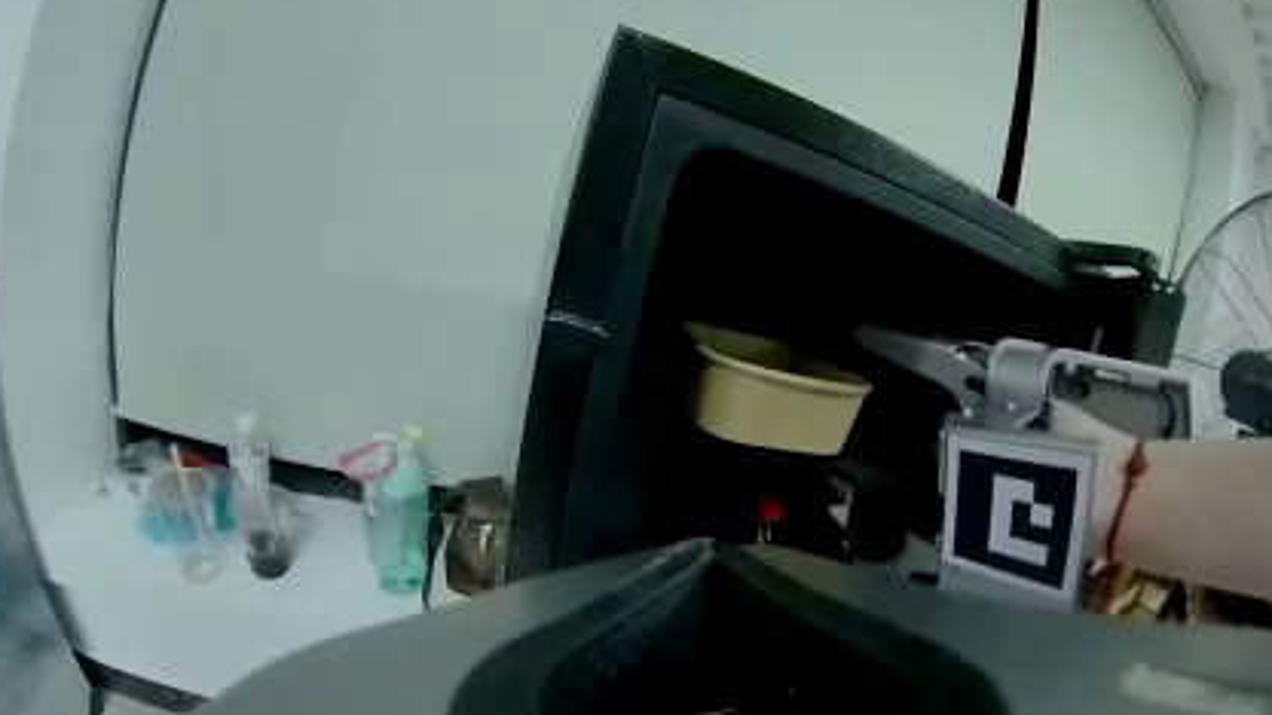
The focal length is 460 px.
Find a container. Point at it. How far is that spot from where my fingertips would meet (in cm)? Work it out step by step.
Where the fingertips would meet: pixel (727, 531), depth ≈ 11.0 cm
Container: pixel (781, 392), depth ≈ 25.3 cm
Forward = object depth − fingertip depth = 25.3 − 11.0 = 14.3 cm
Right of the fingertips ≈ 4.0 cm
Down from the fingertips ≈ -1.3 cm
Distance = √(forward² + right² + down²) = √(14.3² + 4.0² + (-1.3)²) = 14.9 cm
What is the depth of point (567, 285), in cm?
15.8
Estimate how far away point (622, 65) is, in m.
0.149
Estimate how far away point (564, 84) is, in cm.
63.1
